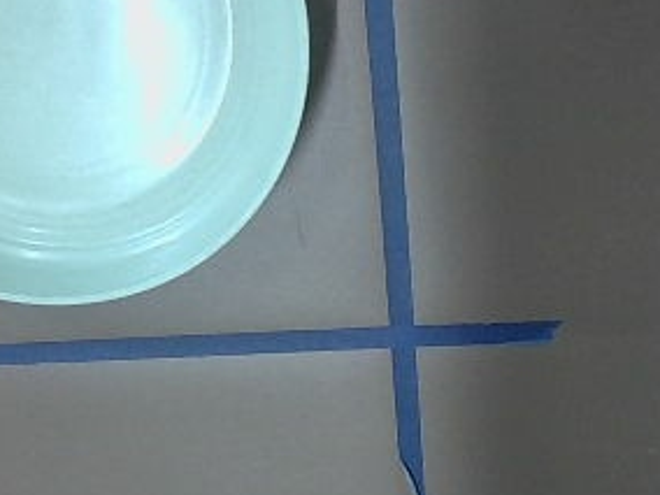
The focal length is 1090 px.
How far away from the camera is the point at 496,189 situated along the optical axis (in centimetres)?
40.5

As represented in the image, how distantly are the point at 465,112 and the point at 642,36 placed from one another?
0.068 metres

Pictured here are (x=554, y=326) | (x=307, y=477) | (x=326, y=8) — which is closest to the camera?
(x=326, y=8)

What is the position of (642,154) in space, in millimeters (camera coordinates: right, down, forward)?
(115, -34, 393)

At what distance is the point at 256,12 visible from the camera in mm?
378

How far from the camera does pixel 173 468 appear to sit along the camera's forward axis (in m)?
0.469

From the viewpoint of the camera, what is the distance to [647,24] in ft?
1.231

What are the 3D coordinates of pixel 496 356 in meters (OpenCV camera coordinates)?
(0.067, 0.044, 0.431)

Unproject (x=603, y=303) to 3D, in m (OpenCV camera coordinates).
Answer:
(0.107, 0.022, 0.417)

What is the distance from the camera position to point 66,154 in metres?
0.413

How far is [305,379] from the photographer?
0.445m

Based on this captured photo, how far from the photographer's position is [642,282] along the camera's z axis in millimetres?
412

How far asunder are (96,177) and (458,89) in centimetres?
13.8

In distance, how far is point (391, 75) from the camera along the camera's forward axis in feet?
1.290

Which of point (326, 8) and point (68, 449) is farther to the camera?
point (68, 449)

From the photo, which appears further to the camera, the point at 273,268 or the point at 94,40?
the point at 273,268

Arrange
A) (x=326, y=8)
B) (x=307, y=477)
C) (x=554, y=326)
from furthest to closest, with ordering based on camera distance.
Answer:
1. (x=307, y=477)
2. (x=554, y=326)
3. (x=326, y=8)

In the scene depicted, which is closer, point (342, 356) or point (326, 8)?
point (326, 8)

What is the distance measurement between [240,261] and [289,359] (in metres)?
0.046

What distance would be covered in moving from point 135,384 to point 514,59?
0.664 feet

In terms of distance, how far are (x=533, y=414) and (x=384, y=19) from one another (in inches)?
6.73

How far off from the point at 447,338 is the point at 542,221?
62 millimetres

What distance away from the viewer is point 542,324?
424mm
